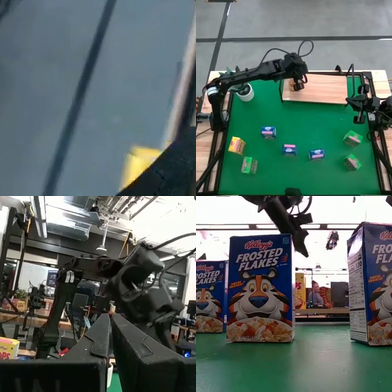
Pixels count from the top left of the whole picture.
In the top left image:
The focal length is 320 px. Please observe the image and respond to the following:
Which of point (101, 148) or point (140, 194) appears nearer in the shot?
point (140, 194)

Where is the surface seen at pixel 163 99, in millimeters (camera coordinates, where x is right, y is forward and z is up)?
(286, 1374, -9)

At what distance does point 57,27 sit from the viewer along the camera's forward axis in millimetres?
2045

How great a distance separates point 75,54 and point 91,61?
13.8 centimetres

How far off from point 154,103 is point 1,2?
1677 millimetres

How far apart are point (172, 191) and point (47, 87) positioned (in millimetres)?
1879

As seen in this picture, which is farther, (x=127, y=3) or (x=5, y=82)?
(x=5, y=82)

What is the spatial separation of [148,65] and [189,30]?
25.5cm

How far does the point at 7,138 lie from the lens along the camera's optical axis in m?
2.007

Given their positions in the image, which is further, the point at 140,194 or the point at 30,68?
the point at 30,68

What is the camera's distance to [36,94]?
1956 millimetres

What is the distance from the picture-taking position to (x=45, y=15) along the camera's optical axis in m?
2.168

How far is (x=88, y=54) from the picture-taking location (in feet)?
5.863

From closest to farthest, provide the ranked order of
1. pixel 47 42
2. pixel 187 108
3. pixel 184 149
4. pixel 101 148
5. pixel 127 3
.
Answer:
pixel 184 149, pixel 187 108, pixel 101 148, pixel 127 3, pixel 47 42

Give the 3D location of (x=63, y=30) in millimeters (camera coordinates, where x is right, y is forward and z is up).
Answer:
(-192, 1997, 404)

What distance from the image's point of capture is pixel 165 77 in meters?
1.403

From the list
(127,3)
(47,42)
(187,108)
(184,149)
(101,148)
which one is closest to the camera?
(184,149)

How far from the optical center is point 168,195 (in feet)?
0.201

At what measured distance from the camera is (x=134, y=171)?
188mm

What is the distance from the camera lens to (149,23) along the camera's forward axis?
1.571 meters

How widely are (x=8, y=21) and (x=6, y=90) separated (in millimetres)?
554

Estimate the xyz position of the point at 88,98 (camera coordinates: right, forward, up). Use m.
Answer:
(-0.041, 1.683, 0.001)

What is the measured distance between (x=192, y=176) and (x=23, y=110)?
1976mm
